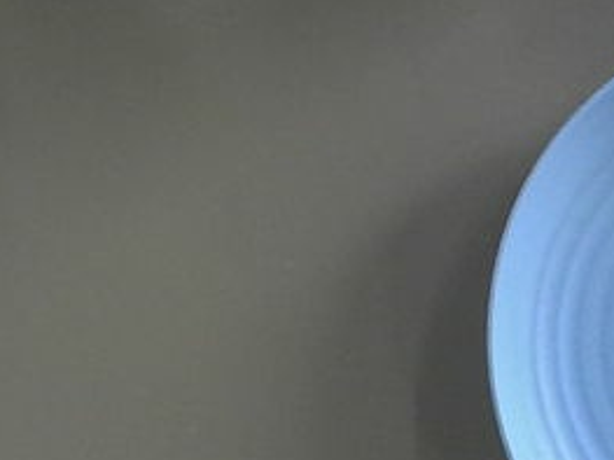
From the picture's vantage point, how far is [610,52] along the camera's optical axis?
1.315 feet

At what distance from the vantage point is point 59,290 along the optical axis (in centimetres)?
38.2

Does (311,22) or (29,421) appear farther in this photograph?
(311,22)

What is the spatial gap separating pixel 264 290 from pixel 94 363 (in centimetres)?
6.4

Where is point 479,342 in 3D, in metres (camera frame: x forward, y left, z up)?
(0.383, -0.061, -0.040)

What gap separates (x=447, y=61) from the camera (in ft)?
1.306

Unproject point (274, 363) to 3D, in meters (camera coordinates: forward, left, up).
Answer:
(0.380, 0.011, -0.047)

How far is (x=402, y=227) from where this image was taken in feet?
1.275

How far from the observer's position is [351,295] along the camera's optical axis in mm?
384

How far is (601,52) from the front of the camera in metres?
0.401

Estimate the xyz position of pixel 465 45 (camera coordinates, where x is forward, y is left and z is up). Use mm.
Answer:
(399, -58, 67)

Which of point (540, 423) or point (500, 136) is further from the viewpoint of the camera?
point (500, 136)

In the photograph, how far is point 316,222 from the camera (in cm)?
38.8

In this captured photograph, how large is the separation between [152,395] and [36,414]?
0.133 ft

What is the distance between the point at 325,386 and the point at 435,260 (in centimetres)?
6.0

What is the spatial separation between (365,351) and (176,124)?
0.105 metres

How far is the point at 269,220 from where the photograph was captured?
387 mm

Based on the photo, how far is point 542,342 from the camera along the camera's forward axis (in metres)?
0.371

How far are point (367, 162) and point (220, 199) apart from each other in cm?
5.4
